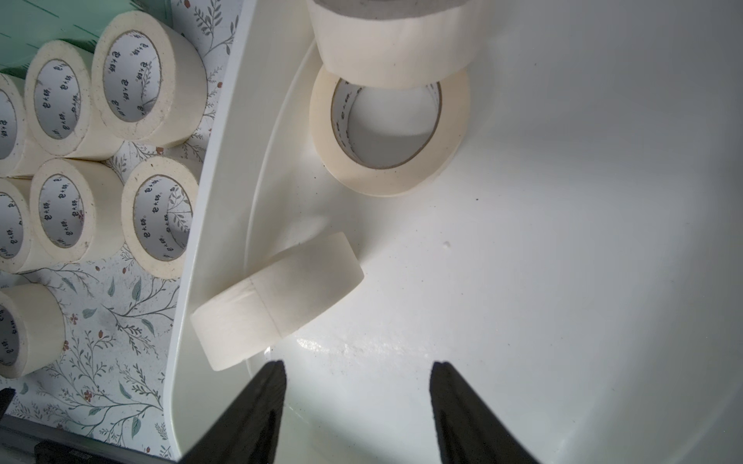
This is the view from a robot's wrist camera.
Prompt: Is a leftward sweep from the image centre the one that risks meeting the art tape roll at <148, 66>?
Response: Yes

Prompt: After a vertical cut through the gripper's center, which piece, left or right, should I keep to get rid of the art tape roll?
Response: Right

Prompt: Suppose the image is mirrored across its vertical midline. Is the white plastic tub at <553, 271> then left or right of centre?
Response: Left

